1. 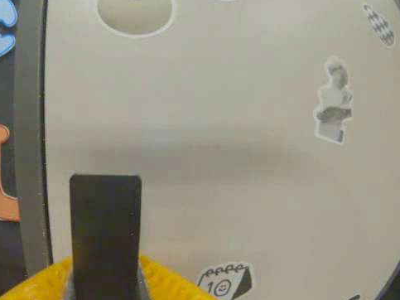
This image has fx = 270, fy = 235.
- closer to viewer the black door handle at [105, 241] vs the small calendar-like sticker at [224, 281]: the black door handle
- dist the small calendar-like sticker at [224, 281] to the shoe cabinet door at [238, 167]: 90 millimeters
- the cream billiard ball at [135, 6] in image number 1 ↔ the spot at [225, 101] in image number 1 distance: 89 millimeters
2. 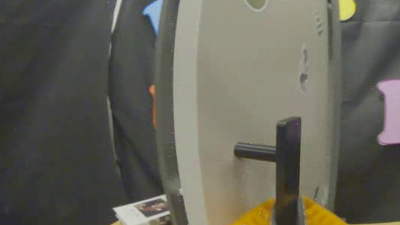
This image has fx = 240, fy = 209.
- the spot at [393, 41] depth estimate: 719 millimeters
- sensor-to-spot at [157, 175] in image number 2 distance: 1190 millimeters
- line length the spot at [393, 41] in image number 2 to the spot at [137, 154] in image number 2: 1347 millimeters
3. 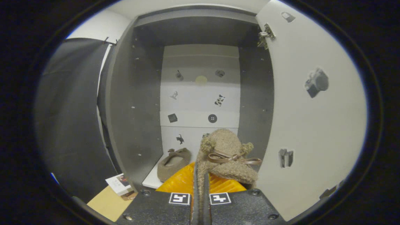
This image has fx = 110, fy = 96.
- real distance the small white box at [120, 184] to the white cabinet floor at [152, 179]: 348 millimeters
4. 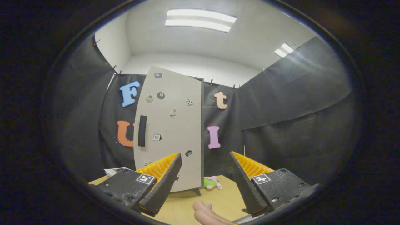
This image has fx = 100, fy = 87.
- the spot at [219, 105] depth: 1329 millimeters
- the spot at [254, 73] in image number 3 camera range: 311 millimeters
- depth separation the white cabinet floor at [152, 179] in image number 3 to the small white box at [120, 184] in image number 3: 90 millimeters
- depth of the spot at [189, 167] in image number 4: 448 millimeters
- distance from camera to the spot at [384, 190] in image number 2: 779 millimeters
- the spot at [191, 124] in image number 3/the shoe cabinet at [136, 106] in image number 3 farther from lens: the spot at [191, 124] in image number 3
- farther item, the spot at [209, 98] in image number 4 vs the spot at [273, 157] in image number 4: the spot at [209, 98] in image number 4
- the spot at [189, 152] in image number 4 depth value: 473 millimeters
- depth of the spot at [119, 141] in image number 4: 776 millimeters
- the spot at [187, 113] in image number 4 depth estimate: 521 millimeters
